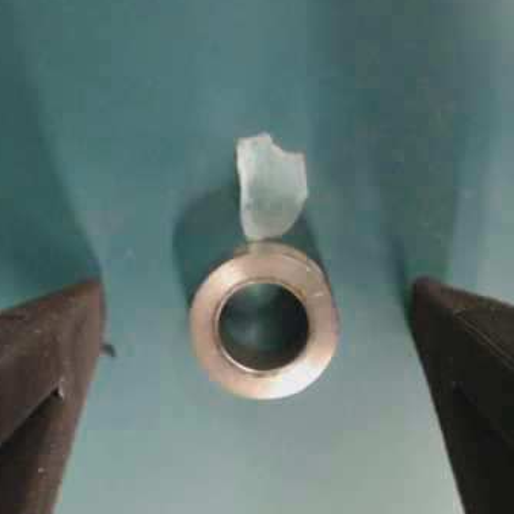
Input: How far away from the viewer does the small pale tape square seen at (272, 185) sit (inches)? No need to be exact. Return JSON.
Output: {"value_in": 7}
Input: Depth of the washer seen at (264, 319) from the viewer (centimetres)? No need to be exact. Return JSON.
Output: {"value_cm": 17}
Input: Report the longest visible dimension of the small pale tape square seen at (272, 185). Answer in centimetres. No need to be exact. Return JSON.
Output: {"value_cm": 2}
